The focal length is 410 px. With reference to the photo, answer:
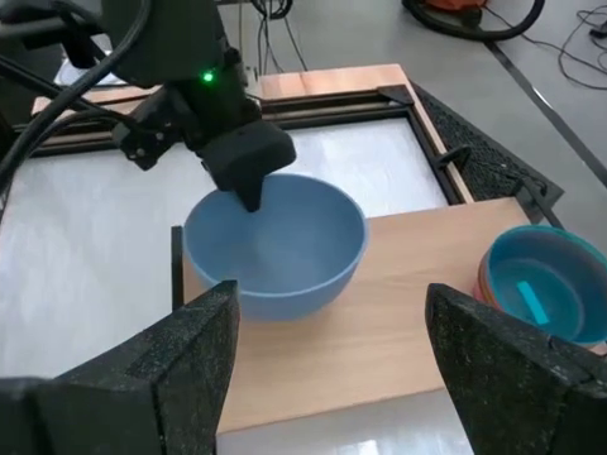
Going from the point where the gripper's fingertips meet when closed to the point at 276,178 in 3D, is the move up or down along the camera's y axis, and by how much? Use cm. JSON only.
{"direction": "up", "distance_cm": 6.5}

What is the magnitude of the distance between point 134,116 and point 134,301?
354 millimetres

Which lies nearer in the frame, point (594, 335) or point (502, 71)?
point (594, 335)

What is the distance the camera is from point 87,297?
58.9 cm

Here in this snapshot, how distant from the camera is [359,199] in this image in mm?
714

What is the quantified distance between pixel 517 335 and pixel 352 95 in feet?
2.826

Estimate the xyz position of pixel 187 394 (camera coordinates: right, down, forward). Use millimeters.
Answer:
(-20, 29, 71)

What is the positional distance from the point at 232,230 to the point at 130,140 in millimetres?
121

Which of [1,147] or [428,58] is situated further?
[428,58]

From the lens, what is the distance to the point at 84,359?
53.3 centimetres

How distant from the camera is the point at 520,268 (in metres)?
0.425

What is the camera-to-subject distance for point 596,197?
194.7 centimetres

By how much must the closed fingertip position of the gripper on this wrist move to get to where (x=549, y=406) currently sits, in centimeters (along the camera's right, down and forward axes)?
(2.9, 0.8, -4.6)

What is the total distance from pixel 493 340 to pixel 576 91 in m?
3.011

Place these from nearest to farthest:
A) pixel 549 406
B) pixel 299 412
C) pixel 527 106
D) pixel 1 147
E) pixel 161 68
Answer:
pixel 549 406
pixel 161 68
pixel 299 412
pixel 1 147
pixel 527 106

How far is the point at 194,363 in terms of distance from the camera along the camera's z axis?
73 mm

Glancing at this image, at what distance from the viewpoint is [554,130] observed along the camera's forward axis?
7.359ft

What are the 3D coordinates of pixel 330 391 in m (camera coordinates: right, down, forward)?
(0.024, 0.149, 0.370)

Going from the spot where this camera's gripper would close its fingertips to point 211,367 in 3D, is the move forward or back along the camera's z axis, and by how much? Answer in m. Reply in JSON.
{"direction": "back", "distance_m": 0.025}

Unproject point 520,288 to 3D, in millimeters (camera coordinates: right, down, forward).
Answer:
(221, 63, 416)

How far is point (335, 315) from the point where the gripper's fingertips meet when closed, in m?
0.313

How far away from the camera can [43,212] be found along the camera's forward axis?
684 millimetres

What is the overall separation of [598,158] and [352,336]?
2309mm

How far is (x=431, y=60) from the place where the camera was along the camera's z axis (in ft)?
8.696

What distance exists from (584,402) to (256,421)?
0.341m

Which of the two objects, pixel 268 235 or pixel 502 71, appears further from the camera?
pixel 502 71

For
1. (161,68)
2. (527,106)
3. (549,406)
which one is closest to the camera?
(549,406)
